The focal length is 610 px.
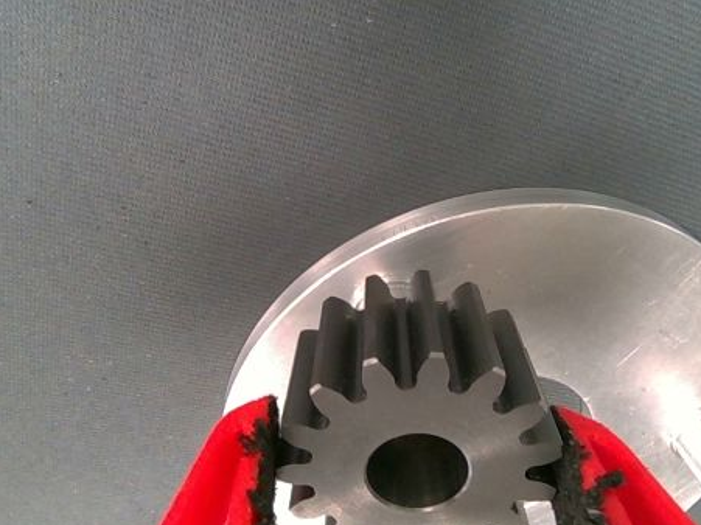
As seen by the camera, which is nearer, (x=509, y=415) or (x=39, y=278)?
(x=509, y=415)

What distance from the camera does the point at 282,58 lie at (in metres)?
0.11

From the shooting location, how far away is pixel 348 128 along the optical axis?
0.11m

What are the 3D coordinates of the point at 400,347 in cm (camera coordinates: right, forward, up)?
(0.7, 8.4, -1.2)

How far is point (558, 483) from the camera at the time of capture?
8.5 cm

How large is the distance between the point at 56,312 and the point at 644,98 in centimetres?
12.8

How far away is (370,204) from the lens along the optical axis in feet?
0.40

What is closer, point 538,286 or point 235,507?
point 235,507

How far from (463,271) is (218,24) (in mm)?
66

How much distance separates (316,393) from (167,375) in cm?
7.1

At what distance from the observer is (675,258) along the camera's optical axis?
12.8 cm

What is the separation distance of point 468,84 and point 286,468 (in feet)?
0.24

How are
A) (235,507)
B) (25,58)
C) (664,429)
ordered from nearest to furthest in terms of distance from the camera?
1. (235,507)
2. (25,58)
3. (664,429)

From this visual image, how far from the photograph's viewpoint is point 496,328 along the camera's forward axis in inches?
3.67

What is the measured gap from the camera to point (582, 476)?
0.253 feet

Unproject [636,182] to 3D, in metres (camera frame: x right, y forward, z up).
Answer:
(0.060, 0.126, 0.017)

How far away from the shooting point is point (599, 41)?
0.11 m

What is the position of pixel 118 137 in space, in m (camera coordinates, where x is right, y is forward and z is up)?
(-0.042, 0.111, 0.023)

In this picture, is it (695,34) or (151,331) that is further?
(151,331)

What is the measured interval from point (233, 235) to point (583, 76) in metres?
0.07

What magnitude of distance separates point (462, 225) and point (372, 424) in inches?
2.03

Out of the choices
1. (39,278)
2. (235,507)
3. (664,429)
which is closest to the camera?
(235,507)

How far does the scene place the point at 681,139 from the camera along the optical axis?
12.2 centimetres
